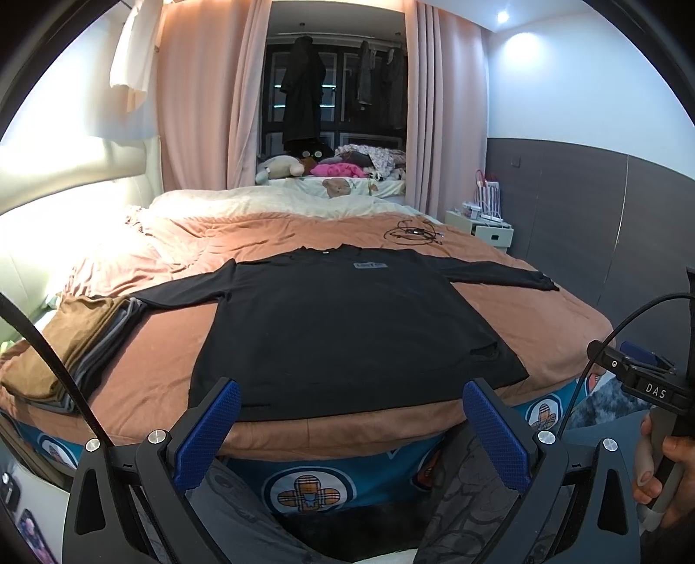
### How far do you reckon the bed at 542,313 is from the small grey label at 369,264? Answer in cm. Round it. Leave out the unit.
51

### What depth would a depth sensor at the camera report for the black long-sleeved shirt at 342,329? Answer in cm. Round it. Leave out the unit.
48

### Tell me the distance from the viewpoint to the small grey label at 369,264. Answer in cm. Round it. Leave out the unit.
79

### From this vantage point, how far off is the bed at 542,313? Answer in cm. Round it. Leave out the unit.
55

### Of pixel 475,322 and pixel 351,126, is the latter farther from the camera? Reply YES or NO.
YES

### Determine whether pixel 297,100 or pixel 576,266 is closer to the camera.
pixel 576,266

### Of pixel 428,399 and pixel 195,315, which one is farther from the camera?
pixel 195,315

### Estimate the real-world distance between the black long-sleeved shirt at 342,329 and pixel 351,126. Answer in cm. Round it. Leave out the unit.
261

